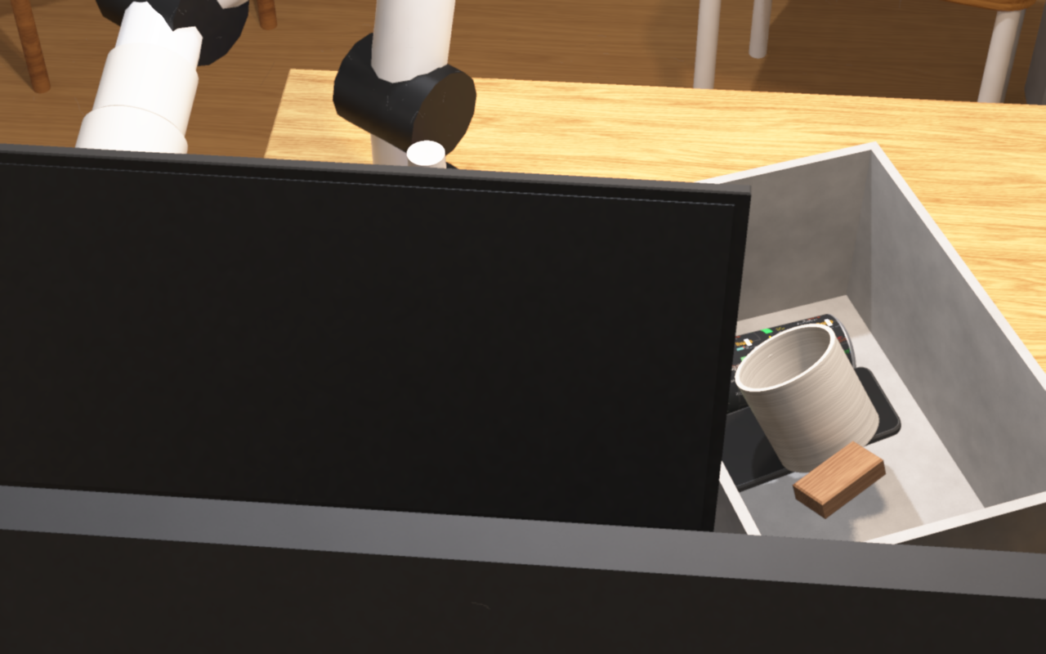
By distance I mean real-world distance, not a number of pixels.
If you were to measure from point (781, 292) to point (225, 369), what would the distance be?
58.7cm

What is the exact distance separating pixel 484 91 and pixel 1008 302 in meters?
0.559

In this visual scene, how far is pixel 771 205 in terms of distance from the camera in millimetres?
1460

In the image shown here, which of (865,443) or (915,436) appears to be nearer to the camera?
(865,443)

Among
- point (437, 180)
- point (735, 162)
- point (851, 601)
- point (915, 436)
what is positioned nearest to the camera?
point (851, 601)

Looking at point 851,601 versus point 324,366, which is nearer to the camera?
point 851,601

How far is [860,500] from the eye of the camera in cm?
140.7

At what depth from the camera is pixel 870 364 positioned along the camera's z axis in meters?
1.511

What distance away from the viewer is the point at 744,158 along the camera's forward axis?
5.604 feet

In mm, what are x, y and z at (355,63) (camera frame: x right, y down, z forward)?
(-144, -227, 1524)

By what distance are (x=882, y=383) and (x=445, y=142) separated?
0.429 m

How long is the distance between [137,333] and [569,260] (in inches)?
11.18

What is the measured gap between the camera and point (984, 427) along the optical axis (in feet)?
4.492

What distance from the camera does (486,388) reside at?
3.669ft

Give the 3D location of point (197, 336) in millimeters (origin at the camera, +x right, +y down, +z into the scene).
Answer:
(-204, 6, 1109)

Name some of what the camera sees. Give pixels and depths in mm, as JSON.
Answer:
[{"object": "mug", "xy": [807, 400], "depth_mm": 1267}]

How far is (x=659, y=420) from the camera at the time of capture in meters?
1.124

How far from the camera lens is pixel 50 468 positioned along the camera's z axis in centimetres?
121.8
